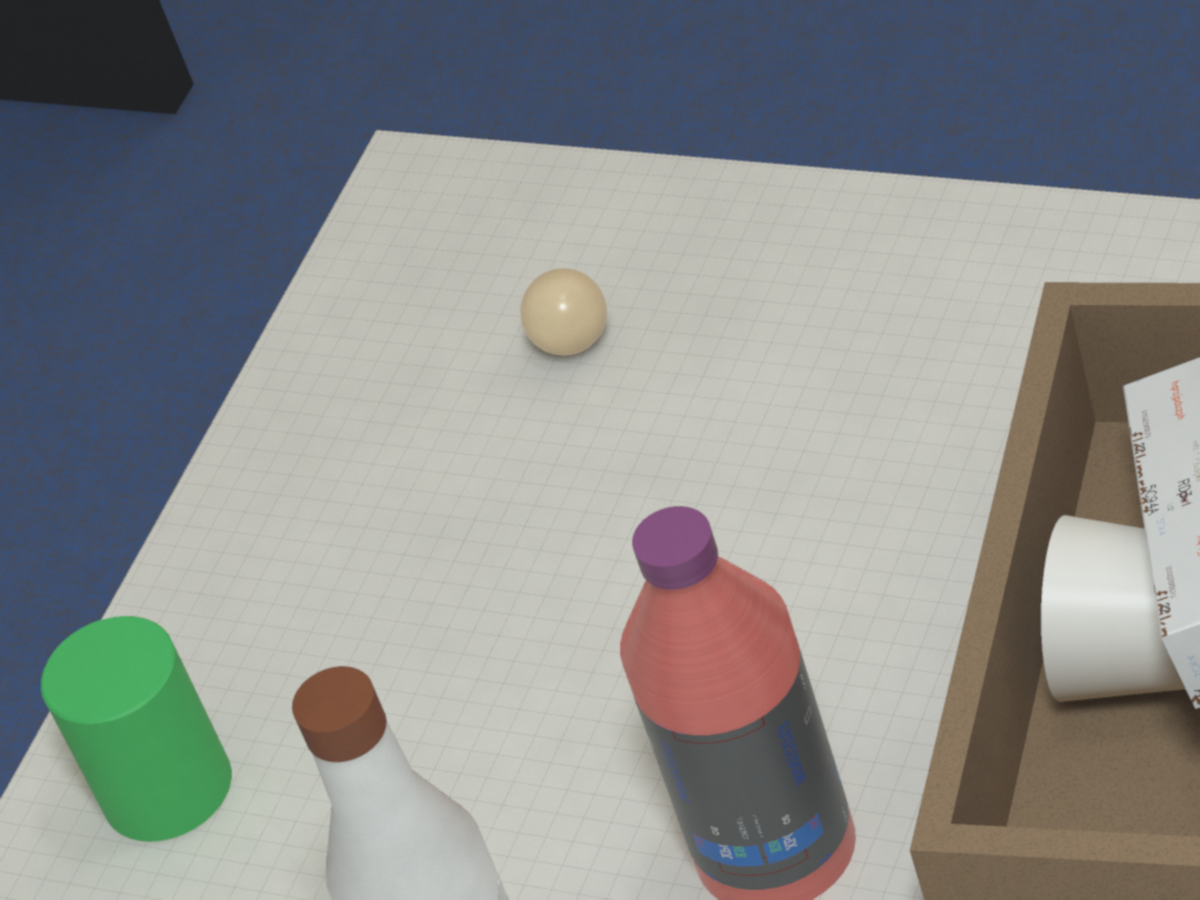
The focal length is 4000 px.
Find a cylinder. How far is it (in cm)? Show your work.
Location: (137, 728)
Endpoints: (86, 626), (188, 831)
Size in pixels = √((188 − 86)² + (831 − 626)²) = 229 px
Real size ≈ 9.8 cm
Distance = focal length × real size / size in pixels = 4000 × 9.8 / 229 = 171.2 cm
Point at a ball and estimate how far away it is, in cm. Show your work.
Location: (563, 311)
Endpoints: (520, 311), (606, 311)
Size in pixels = 606 − 520 = 86 px
Real size ≈ 3.9 cm
Distance = focal length × real size / size in pixels = 4000 × 3.9 / 86 = 181.4 cm
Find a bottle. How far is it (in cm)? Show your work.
Location: (732, 719)
Endpoints: (647, 732), (809, 681)
Size in pixels = √((809 − 647)² + (732 − 681)²) = 170 px
Real size ≈ 6.5 cm
Distance = focal length × real size / size in pixels = 4000 × 6.5 / 170 = 152.9 cm
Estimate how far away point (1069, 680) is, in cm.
158.4
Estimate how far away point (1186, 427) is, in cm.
159.4
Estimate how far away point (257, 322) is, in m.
2.963
